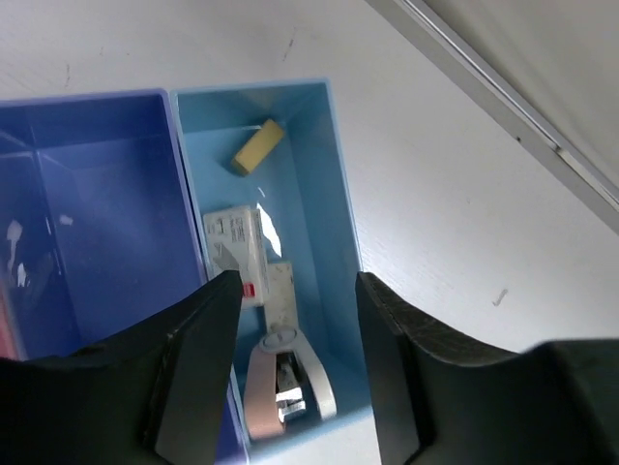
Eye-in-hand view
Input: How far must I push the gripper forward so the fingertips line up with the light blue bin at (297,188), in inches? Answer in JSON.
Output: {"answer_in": 3.9}
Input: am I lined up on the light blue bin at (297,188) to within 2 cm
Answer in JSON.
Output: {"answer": false}
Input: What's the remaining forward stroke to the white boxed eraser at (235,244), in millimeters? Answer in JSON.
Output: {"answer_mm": 49}
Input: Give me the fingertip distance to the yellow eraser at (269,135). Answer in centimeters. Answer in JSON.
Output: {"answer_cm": 10.4}
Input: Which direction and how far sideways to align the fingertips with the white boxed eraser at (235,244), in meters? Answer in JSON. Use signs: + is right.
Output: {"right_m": -0.037}
